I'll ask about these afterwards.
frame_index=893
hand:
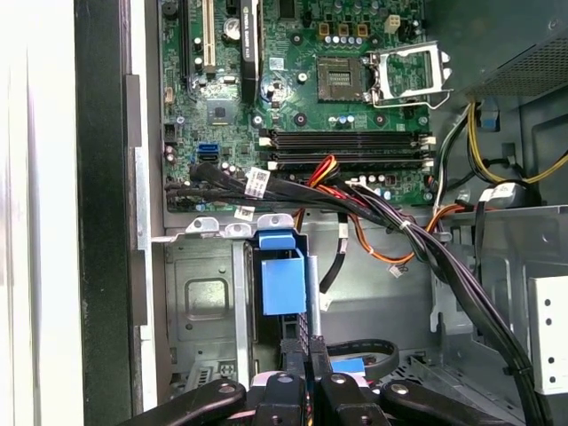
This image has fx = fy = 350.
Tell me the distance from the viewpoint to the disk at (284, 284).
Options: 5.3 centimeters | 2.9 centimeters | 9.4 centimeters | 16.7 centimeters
16.7 centimeters
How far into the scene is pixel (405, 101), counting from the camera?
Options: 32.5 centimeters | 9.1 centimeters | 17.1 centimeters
32.5 centimeters
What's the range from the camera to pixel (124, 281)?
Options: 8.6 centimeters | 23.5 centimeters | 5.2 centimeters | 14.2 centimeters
14.2 centimeters
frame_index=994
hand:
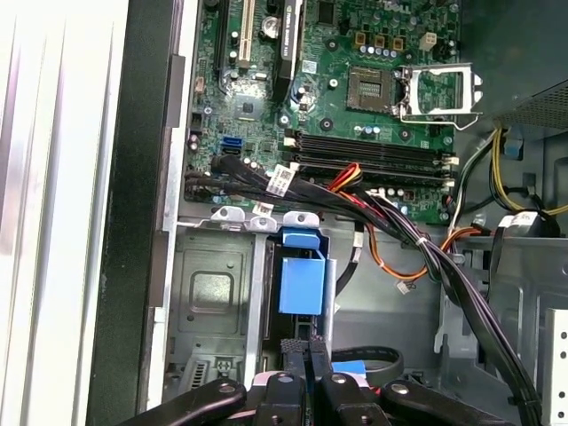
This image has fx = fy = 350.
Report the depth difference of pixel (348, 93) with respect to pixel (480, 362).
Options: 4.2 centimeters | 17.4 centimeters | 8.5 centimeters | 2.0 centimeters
4.2 centimeters
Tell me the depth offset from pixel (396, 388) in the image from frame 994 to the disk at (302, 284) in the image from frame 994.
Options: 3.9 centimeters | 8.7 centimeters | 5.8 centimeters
5.8 centimeters
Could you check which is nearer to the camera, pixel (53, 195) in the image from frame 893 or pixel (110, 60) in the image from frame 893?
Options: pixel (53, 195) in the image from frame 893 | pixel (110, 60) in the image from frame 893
pixel (110, 60) in the image from frame 893
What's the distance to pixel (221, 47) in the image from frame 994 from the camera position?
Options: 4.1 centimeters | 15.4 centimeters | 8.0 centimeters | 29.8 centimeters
29.8 centimeters
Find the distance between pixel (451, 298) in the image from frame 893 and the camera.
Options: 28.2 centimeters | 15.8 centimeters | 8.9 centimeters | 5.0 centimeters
28.2 centimeters
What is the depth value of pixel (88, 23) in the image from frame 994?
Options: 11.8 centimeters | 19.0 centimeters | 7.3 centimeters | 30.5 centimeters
30.5 centimeters
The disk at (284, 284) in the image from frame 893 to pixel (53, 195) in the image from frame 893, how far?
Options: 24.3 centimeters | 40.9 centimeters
24.3 centimeters
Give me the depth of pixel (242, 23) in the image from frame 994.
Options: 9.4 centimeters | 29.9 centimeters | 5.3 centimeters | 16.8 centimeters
29.9 centimeters
